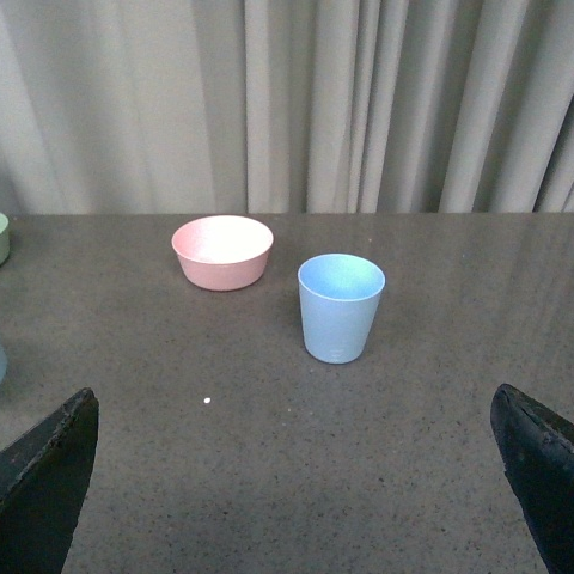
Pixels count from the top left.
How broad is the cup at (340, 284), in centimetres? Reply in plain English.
For the cup at (340, 284), the width is 6.6 centimetres.
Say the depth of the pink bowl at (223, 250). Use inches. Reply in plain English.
The distance between the lens and the pink bowl at (223, 250) is 25.1 inches.
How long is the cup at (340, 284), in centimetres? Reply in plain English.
Based on the photo, the length of the cup at (340, 284) is estimated at 10.6 centimetres.
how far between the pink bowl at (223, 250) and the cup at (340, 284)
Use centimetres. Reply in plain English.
Going straight from the pink bowl at (223, 250) to the cup at (340, 284) covers 21.3 centimetres.
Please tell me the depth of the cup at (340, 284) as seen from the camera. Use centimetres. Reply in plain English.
The cup at (340, 284) lies at roughly 47.3 centimetres from the camera.
